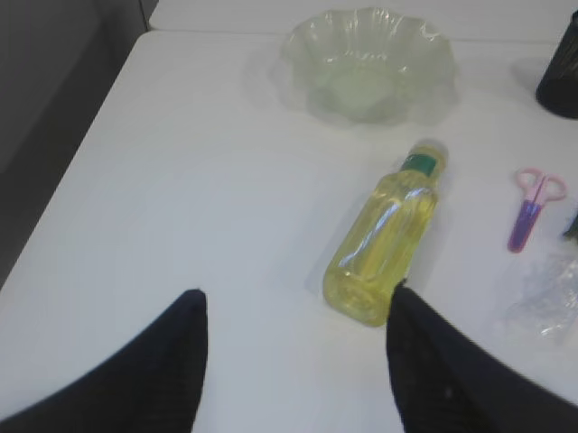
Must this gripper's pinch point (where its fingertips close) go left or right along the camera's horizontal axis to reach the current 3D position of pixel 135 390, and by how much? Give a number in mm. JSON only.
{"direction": "left", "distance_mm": 27}

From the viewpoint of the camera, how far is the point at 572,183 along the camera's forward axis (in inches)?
19.45

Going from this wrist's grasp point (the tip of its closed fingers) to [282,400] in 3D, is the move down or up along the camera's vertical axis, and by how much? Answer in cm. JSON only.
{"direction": "down", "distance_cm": 12.2}

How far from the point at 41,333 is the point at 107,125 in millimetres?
272

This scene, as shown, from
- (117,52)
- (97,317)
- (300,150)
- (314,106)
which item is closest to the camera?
(97,317)

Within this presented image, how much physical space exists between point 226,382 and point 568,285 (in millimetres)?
318

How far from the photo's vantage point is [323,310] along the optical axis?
15.49 inches

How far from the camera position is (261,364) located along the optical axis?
362mm

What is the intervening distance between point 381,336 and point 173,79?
17.49 inches

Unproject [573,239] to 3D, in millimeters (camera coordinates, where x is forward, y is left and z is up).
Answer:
(445, -281, -38)

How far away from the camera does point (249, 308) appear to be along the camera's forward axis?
1.292ft

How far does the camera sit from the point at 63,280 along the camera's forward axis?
0.414m

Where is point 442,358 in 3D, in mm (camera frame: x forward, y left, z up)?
(83, -29, -29)

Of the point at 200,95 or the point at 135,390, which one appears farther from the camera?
the point at 200,95

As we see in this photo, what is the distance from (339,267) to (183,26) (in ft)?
1.740

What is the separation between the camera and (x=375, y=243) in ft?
1.213

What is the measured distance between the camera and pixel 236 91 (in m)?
0.603

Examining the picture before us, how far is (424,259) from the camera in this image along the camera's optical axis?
0.429 m

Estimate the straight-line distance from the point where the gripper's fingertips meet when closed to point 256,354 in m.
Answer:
0.266

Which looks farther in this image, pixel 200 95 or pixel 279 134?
pixel 200 95

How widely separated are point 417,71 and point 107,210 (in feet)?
1.379

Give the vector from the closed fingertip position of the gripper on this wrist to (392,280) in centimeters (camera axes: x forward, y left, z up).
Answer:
(23.6, -8.0, -3.1)

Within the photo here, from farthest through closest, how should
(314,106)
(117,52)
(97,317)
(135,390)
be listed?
(117,52) → (314,106) → (97,317) → (135,390)

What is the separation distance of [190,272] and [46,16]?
0.706 m

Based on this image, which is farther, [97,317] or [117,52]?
[117,52]

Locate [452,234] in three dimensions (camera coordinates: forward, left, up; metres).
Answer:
(0.448, -0.163, -0.033)

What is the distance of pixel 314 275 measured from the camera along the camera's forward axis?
41.6 cm
